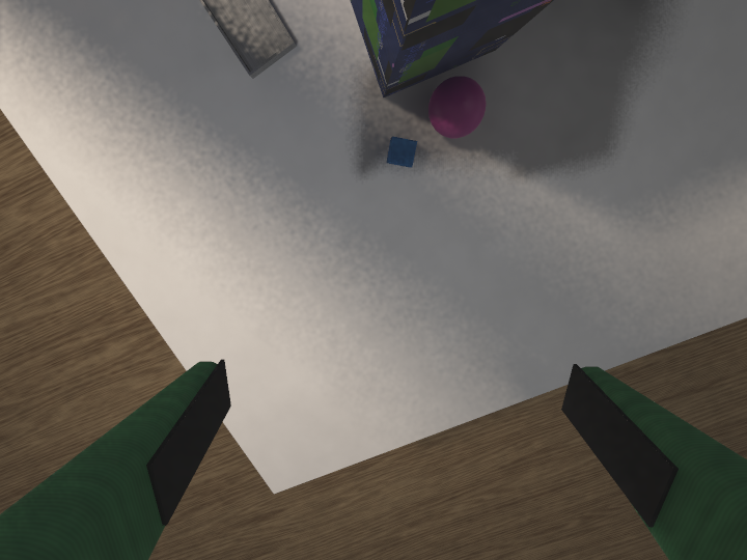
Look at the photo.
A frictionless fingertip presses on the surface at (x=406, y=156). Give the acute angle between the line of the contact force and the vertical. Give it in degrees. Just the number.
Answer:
0
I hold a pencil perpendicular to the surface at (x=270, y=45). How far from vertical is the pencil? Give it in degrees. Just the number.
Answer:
0
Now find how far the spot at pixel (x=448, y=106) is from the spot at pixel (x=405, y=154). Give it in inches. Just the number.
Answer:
1.8
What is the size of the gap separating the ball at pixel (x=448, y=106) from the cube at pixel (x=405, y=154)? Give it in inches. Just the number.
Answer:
0.6
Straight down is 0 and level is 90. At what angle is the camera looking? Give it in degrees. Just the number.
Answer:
18
